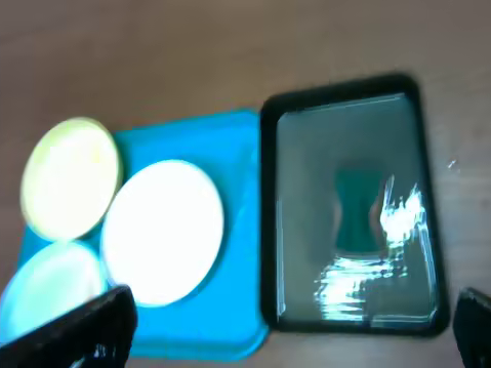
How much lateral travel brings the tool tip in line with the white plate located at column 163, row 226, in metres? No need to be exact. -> 0.18 meters to the left.
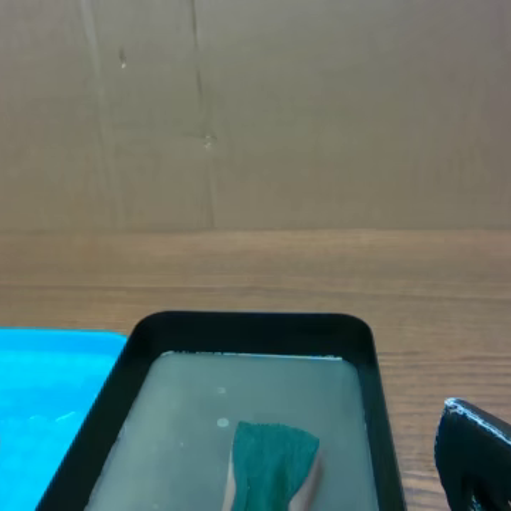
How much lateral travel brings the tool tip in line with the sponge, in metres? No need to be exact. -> 0.04 meters to the right.
